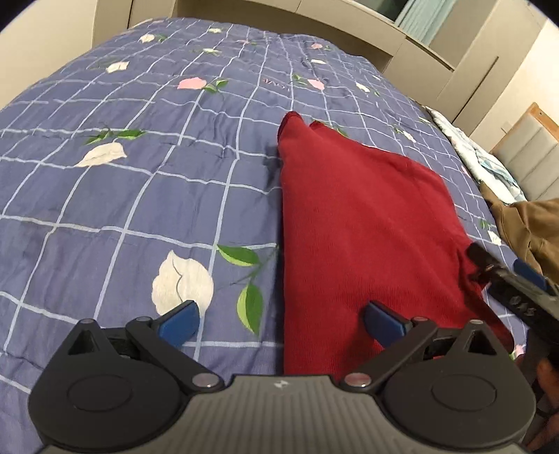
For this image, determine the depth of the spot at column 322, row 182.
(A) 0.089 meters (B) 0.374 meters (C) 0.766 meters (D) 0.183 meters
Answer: D
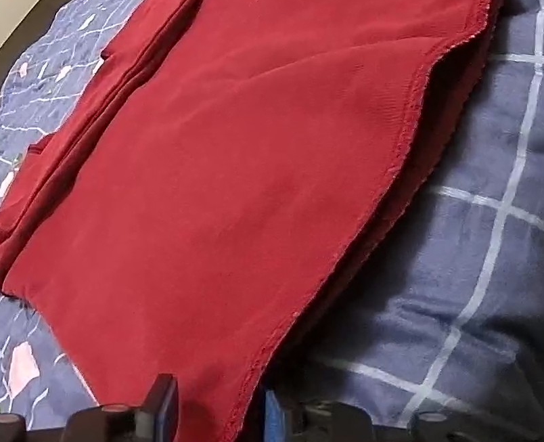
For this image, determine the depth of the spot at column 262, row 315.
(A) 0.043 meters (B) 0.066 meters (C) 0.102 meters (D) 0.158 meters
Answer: D
